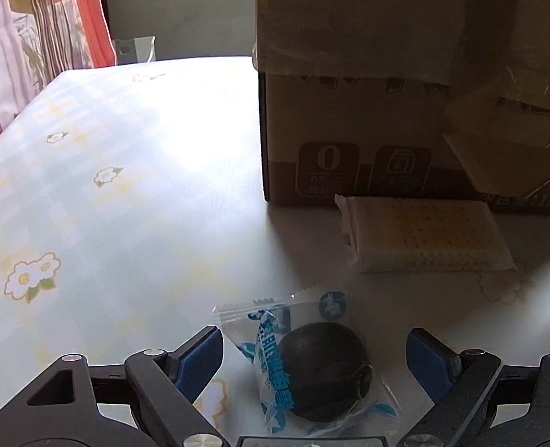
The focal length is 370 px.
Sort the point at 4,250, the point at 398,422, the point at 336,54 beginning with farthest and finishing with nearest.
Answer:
1. the point at 4,250
2. the point at 336,54
3. the point at 398,422

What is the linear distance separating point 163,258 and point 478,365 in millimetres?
185

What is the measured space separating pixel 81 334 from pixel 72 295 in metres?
0.03

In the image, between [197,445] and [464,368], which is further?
[464,368]

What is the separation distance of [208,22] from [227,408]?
146.5 centimetres

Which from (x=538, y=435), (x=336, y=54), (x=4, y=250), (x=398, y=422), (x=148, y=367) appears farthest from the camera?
(x=4, y=250)

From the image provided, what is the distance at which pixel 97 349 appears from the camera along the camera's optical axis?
0.18 metres

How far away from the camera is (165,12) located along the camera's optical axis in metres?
1.25

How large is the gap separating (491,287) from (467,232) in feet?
0.12

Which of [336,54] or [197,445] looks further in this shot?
[336,54]

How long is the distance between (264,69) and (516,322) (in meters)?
0.20

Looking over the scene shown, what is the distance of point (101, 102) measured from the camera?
1.251 feet

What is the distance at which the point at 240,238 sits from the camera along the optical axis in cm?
23.2

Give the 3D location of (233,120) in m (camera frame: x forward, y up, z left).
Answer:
(0.333, 0.094, 0.039)

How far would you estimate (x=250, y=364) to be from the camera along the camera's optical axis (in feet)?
0.57

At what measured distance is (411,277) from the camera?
0.21 meters

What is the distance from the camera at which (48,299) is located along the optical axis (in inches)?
7.86

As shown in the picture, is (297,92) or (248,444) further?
(297,92)

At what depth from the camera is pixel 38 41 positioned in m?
0.46

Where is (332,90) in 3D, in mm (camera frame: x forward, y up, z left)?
(187, 70, -29)

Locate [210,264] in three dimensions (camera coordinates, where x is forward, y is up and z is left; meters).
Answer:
(0.218, -0.024, 0.038)

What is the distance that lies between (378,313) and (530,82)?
15.8cm

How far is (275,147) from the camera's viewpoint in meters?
0.21
